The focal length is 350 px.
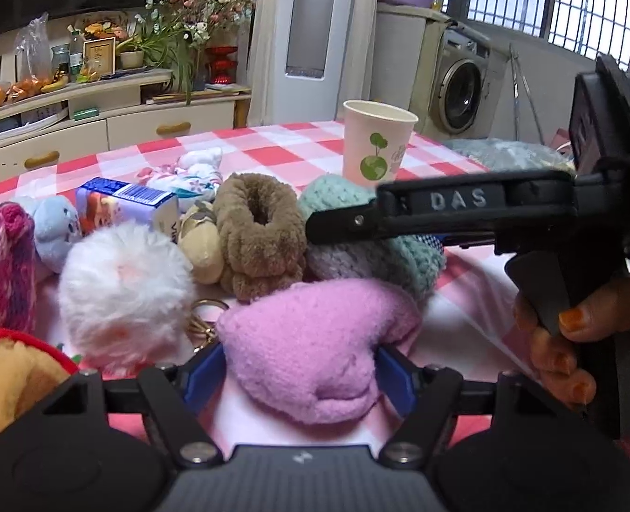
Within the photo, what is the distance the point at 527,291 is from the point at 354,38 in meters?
1.440

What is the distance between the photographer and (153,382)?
0.275ft

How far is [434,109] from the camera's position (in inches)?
66.39

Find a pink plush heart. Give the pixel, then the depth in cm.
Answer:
(318, 352), 11.4 cm

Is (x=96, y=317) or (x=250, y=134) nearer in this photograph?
(x=96, y=317)

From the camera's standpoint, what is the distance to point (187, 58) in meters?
1.145

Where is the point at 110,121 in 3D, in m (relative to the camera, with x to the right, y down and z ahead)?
(-0.727, -0.491, 1.025)

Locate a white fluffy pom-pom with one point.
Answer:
(122, 287)

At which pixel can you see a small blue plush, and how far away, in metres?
(55, 226), 0.161 metres

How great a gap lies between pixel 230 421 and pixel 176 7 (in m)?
1.563

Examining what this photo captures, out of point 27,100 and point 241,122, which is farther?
point 241,122

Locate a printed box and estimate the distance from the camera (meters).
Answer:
(127, 207), 0.167 meters

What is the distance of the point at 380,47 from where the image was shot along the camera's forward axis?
5.579ft

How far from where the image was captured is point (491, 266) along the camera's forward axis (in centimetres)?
25.5

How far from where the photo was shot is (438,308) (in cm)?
20.4

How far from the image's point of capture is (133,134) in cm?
110.9

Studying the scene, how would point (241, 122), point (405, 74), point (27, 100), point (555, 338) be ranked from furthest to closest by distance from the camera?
1. point (405, 74)
2. point (241, 122)
3. point (27, 100)
4. point (555, 338)

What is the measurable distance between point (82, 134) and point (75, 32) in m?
0.476

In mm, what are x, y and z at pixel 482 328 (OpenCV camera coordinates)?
(103, 44, 193)

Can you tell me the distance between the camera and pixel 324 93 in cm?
135.4

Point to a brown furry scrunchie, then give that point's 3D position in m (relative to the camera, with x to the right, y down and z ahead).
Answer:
[257, 235], at (-0.027, -0.010, 0.164)

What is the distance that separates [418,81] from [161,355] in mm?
1885
